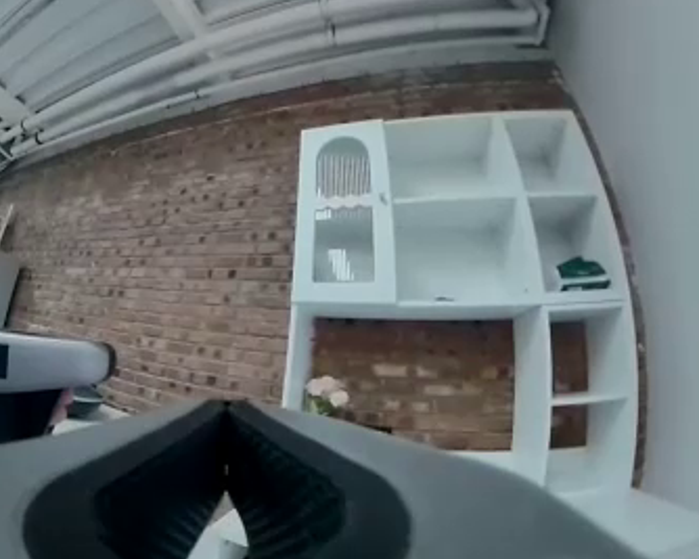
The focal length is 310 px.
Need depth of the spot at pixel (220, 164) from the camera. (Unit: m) 1.58 metres
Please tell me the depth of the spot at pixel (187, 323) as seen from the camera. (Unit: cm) 135 centimetres
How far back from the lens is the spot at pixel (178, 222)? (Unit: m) 1.49 metres
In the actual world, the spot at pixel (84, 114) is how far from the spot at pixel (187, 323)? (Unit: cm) 177 centimetres
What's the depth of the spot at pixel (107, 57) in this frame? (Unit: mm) 1483 millimetres
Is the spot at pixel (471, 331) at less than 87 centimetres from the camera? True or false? false
